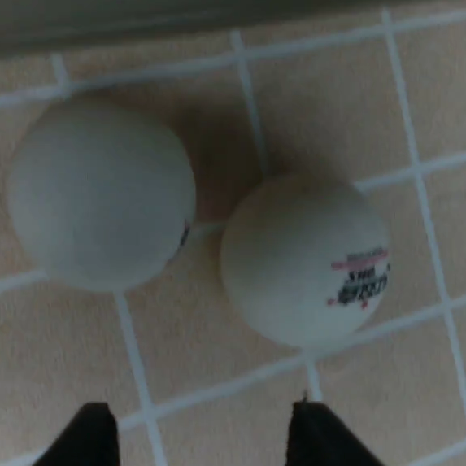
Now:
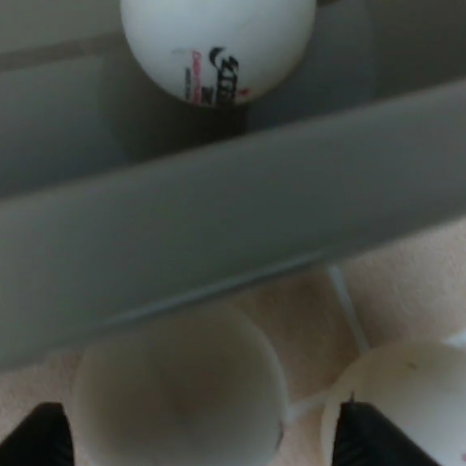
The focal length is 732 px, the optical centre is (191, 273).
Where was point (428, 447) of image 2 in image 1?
[306, 256]
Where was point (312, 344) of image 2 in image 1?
[221, 173]
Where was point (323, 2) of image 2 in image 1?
out of view
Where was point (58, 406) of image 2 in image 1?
on the gripper
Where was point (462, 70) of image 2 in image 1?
out of view
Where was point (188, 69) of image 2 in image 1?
out of view
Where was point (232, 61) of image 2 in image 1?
out of view
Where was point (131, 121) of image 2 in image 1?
out of view
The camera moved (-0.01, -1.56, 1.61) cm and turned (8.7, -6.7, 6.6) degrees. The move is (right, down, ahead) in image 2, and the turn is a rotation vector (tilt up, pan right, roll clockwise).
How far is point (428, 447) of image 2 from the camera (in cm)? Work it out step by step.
Match in image 1: (306, 256)
Lens distortion: small
With the camera's turn undone = (306, 256) rotated by (-8.7, 6.7, -6.6) degrees = (401, 350)
Parallax in y = 350 - 447 = -97 px
Pixels from centre = 350 - 273 = 77 px
Depth = (focal length * move down - pixels from centre * move ahead) / parallax = (732 * (-1.56) - 77 * 1.61) / (-97) = (-1141.92 - 123.97) / (-97) = -1265.89 / (-97) = 13.1 cm
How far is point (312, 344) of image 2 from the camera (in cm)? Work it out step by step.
Match in image 1: (221, 173)
Lens distortion: small
With the camera's turn undone = (221, 173) rotated by (-8.7, 6.7, -6.6) degrees = (301, 276)
Parallax in y = 276 - 344 = -68 px
Pixels from centre = 276 - 273 = 3 px
Depth = (focal length * move down - pixels from centre * move ahead) / parallax = (732 * (-1.56) - 3 * 1.61) / (-68) = (-1141.92 - 4.83) / (-68) = -1146.75 / (-68) = 16.9 cm
